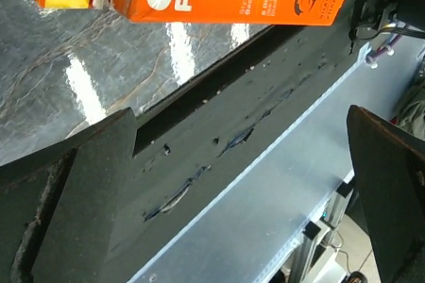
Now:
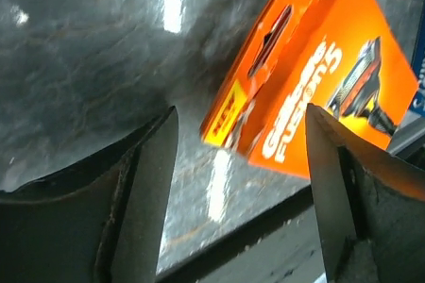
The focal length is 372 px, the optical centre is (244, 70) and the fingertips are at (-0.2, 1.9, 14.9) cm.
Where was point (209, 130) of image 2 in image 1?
out of view
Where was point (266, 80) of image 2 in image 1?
out of view
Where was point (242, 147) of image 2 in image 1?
[118, 4]
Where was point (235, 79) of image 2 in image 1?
out of view
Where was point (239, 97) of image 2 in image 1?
out of view
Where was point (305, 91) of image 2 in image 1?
out of view
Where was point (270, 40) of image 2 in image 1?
out of view
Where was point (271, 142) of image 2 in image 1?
out of view
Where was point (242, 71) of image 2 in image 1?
out of view
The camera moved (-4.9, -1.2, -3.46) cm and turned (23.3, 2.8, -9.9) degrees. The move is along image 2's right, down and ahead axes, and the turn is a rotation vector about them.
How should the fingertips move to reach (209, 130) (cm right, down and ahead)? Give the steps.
In image 1: out of view, so can't triangulate
Depth by eye ≈ 14.2 cm
Right of the camera = (x - centre x) × depth / focal length = (209 - 244) × 14.2 / 372 = -1.3 cm
Down from the camera = (y - centre y) × depth / focal length = (130 - 70) × 14.2 / 372 = 2.3 cm
From the fingertips = (right, down, depth) - fingertips = (-1.3, 2.3, 14.2) - (-0.2, 1.9, 14.9) = (-1.1, 0.4, -0.7) cm
Is that point where the fingertips would close? yes
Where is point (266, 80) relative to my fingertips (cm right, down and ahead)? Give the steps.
In image 1: out of view, so can't triangulate
Depth by eye ≈ 16.2 cm
Right of the camera = (x - centre x) × depth / focal length = (266 - 244) × 16.2 / 372 = 1.0 cm
Down from the camera = (y - centre y) × depth / focal length = (80 - 70) × 16.2 / 372 = 0.4 cm
From the fingertips = (right, down, depth) - fingertips = (1.0, 0.4, 16.2) - (-0.2, 1.9, 14.9) = (1.2, -1.5, 1.3) cm
Is that point where the fingertips would close? no
